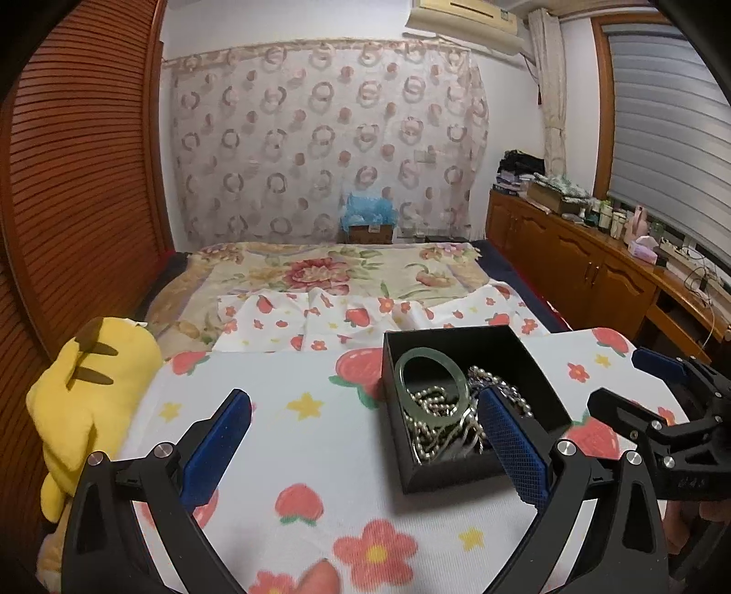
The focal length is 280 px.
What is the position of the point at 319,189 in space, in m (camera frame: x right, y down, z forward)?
(-0.320, -0.853, 1.835)

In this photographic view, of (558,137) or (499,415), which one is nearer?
(499,415)

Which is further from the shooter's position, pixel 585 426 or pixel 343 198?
pixel 343 198

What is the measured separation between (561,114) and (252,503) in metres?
2.429

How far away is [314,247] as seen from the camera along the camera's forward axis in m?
1.306

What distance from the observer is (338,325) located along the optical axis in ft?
2.537

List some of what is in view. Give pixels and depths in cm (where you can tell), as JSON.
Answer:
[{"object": "slatted wooden wardrobe", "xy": [78, 183]}, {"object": "wooden cabinet", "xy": [571, 256], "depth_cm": 123.6}, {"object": "floral blanket", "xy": [320, 270], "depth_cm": 112.5}, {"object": "pale green bangle", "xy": [432, 352]}, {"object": "open black box", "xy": [457, 475], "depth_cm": 16.4}, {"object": "strawberry-print cloth", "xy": [283, 411], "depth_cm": 23.9}]

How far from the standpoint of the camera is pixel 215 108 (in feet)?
4.431

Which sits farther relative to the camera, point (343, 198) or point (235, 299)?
point (343, 198)

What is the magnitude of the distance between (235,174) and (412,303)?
167.7cm

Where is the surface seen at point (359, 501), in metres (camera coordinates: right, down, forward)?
(-0.004, 0.139, 0.171)

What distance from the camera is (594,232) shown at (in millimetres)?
1149

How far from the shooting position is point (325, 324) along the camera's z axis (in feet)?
2.481

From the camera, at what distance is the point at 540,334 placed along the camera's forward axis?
2.491 feet

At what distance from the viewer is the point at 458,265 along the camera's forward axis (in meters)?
1.199

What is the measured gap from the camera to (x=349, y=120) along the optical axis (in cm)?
159.2

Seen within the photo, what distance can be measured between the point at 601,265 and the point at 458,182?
1217 mm

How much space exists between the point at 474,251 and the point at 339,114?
50.24 inches
